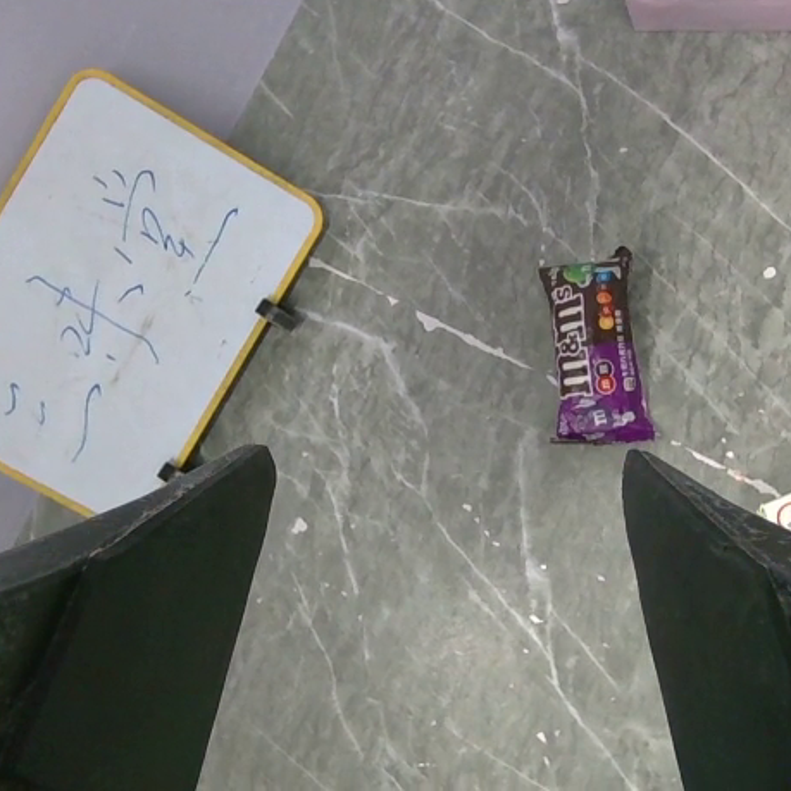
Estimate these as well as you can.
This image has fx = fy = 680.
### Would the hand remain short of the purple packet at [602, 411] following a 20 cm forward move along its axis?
no

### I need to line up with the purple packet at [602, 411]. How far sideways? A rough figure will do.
right by 8 cm

